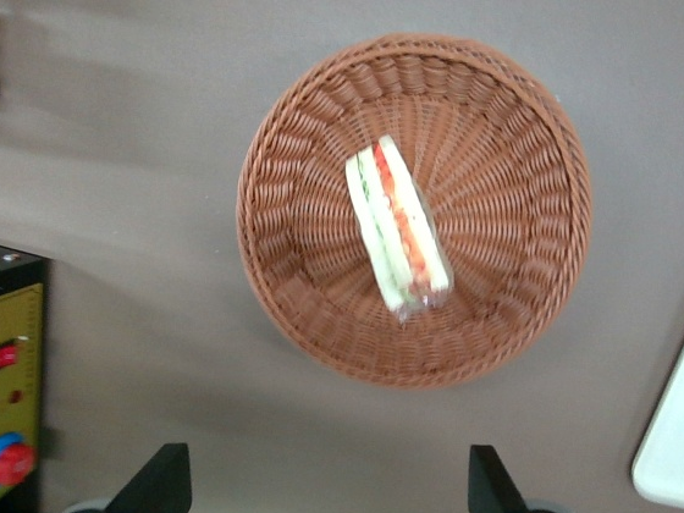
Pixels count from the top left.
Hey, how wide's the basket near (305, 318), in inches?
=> Roughly 11.4 in
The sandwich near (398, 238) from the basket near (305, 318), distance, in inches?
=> Roughly 5.3 in
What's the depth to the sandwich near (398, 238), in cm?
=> Roughly 35.4 cm
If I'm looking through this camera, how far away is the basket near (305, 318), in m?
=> Roughly 0.442 m
